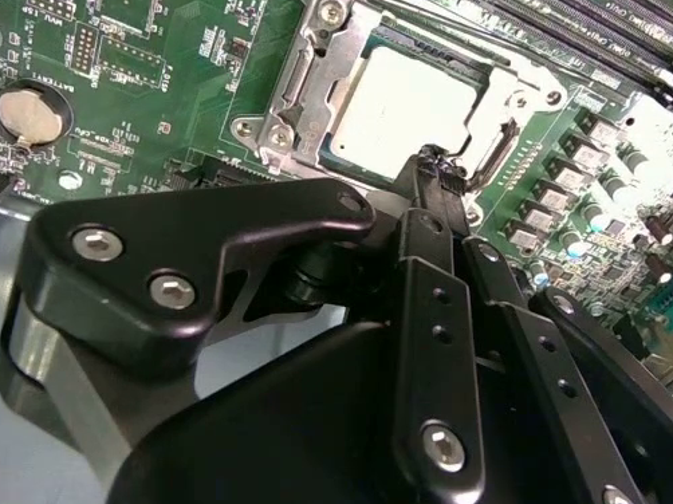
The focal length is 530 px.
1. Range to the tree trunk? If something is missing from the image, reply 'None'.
None
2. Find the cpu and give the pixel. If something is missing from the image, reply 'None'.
(x=401, y=106)
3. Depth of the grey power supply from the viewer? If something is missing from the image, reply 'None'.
None
